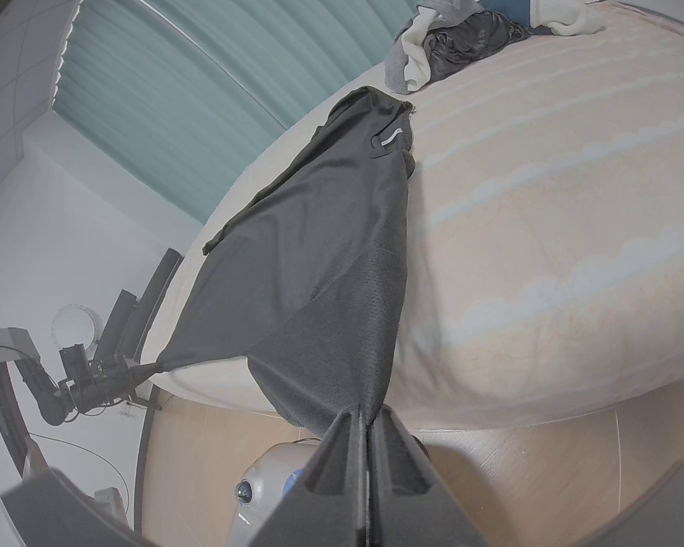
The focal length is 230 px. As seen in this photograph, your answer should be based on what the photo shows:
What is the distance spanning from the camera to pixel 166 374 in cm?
41.6

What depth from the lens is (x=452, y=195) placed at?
14.6 centimetres

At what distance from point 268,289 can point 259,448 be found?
79.2cm

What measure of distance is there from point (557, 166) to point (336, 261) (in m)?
0.180

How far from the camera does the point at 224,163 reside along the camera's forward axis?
74.46 inches

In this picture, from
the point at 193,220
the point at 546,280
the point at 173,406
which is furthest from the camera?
the point at 193,220

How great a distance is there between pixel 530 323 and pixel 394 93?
483 mm

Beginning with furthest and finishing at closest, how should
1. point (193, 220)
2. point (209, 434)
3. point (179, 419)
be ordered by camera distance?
point (193, 220) > point (179, 419) > point (209, 434)

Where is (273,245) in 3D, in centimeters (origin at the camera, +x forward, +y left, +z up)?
(31.0, 9.4, 3.9)

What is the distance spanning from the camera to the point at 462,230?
0.413ft

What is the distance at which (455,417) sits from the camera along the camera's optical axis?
13.6cm

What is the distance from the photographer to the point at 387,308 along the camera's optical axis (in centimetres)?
11.5

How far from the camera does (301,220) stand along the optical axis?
29.1 centimetres

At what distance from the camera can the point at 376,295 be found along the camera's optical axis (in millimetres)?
121

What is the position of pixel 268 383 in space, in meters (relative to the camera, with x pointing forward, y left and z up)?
(0.163, 0.059, -0.085)

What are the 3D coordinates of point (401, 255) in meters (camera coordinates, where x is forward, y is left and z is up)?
(0.134, -0.036, 0.011)

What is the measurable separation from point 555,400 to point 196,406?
1691 millimetres

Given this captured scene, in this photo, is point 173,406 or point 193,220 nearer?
point 173,406

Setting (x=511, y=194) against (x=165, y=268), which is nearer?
(x=511, y=194)

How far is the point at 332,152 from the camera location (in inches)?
13.71

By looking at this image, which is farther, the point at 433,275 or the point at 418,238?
the point at 418,238

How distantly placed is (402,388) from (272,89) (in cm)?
193.4

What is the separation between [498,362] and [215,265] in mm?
535
